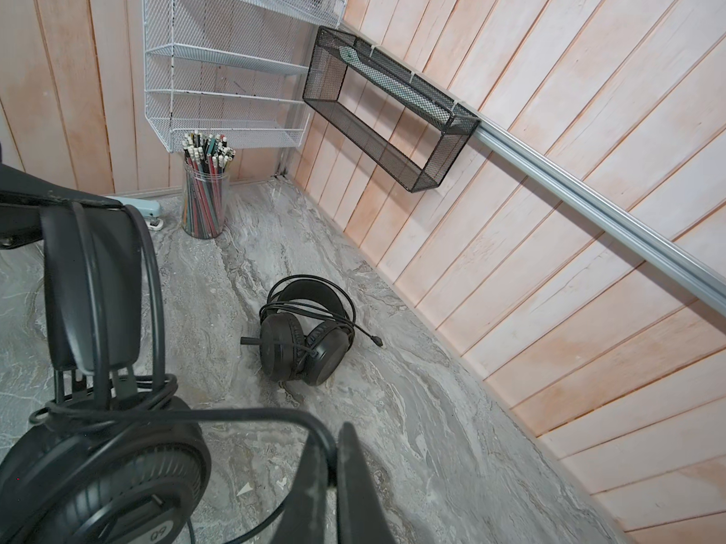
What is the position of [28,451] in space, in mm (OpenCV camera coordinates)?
(-178, 90, 145)

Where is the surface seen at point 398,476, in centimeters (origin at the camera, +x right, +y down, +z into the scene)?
(5.1, 29.5, 48.4)

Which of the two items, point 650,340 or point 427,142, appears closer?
point 650,340

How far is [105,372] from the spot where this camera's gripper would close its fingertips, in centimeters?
12.9

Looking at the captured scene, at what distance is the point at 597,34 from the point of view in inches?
18.88

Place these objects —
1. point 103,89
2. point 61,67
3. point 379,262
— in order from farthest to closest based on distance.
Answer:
point 379,262, point 103,89, point 61,67

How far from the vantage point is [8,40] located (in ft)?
1.284

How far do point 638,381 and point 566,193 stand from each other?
321 mm

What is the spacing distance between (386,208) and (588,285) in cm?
42.1

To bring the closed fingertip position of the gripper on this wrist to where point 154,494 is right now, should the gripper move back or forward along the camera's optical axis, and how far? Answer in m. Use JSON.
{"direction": "forward", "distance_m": 0.070}

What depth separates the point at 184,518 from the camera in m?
0.190

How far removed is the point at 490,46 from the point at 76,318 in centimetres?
67.9

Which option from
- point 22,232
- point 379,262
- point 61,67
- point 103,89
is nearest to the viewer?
point 22,232

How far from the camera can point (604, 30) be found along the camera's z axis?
0.475 metres

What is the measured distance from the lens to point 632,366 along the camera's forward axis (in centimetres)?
56.4

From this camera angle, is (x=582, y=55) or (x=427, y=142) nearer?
(x=582, y=55)

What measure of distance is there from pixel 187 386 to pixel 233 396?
6.8 centimetres

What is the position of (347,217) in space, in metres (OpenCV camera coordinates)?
(-0.051, -0.144, 0.851)

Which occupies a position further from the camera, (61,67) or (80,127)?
(80,127)

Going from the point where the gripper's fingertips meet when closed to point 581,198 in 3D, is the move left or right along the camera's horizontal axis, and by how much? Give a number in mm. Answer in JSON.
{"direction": "right", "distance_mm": 346}

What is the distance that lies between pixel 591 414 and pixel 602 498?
0.163 metres

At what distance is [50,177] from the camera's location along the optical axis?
1.745 ft

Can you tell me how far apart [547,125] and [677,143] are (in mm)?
158

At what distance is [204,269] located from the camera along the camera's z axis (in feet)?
1.853

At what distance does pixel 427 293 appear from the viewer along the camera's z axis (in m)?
0.762

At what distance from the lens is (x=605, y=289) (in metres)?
0.558

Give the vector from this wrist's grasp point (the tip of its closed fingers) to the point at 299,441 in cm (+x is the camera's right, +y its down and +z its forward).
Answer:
(-8.5, 18.7, 35.3)
